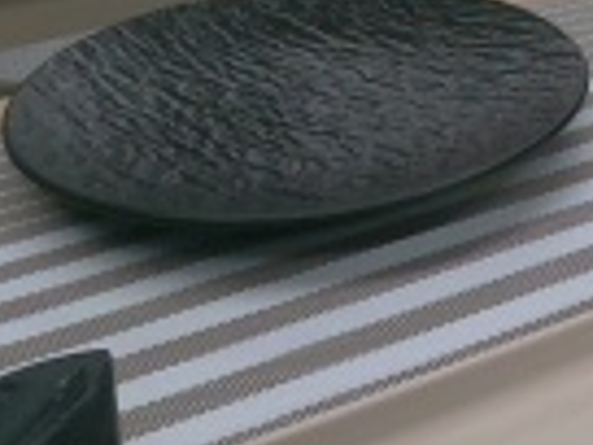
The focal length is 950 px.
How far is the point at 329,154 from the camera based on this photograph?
1.074 feet

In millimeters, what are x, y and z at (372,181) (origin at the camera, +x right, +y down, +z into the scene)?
(25, -12, 299)

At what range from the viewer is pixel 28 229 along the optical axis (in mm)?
327

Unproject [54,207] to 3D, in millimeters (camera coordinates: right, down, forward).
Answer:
(-81, -4, 337)

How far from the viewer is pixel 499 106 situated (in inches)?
13.27

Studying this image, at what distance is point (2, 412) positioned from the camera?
84 millimetres

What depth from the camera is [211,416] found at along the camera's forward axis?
23.2 cm

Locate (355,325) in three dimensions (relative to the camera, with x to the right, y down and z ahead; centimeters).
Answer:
(1.7, 2.8, 25.8)

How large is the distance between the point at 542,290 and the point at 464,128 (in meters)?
0.086

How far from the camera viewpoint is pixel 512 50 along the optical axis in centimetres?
37.1

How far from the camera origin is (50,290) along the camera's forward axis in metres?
0.291

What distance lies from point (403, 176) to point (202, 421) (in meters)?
0.105

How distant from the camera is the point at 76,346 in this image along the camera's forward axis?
0.264 metres

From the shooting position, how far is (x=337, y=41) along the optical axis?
0.410 m

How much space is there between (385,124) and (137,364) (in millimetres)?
137

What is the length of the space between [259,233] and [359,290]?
0.155ft

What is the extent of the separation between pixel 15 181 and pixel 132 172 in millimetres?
60
